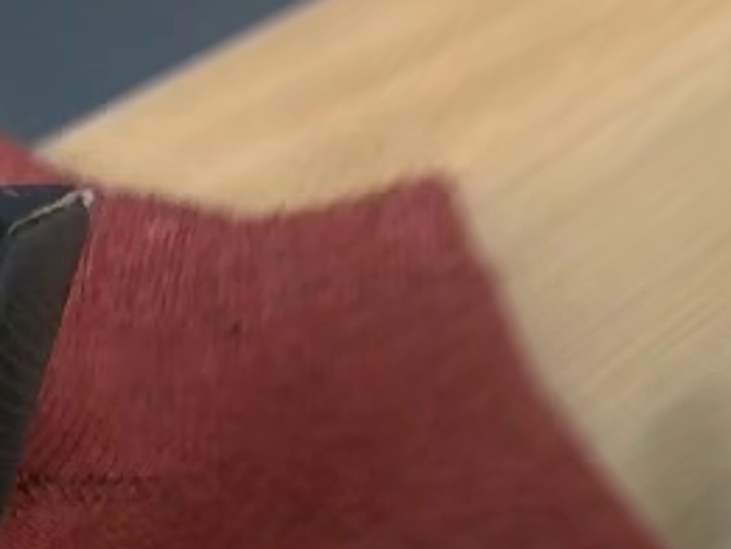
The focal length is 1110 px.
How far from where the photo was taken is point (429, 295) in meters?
0.14

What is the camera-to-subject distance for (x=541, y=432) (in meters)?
0.13

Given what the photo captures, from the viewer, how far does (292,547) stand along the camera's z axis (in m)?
0.12

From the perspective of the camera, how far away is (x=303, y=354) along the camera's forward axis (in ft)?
0.45

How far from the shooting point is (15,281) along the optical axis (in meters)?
0.08

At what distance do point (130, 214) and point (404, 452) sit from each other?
0.05 metres

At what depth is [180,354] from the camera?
13.4 cm

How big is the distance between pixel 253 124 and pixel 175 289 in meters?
0.03

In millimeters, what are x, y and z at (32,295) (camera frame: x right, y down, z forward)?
(-25, 2, 83)

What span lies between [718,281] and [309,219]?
0.180ft

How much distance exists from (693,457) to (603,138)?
0.05 m

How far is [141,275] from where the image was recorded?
0.14 m

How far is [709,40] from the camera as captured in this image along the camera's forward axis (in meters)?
0.17

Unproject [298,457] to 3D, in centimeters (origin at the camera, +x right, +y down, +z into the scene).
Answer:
(-0.8, 2.1, 12.8)

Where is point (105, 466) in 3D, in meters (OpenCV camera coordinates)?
(-0.030, 0.022, 0.128)

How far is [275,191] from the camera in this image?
6.11 inches

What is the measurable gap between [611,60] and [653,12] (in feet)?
0.04

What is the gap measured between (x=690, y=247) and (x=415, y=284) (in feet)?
0.12
